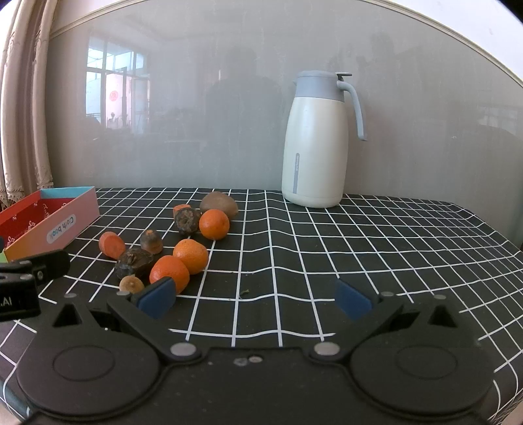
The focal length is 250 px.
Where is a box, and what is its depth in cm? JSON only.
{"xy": [48, 219], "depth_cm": 24.1}
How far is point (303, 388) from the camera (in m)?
0.043
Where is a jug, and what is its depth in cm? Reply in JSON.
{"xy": [316, 138], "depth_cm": 41.0}
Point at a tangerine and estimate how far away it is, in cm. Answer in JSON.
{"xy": [193, 254], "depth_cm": 24.9}
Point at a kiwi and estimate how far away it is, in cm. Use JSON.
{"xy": [216, 199], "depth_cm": 37.3}
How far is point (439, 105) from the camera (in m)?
0.468
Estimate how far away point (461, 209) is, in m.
0.508
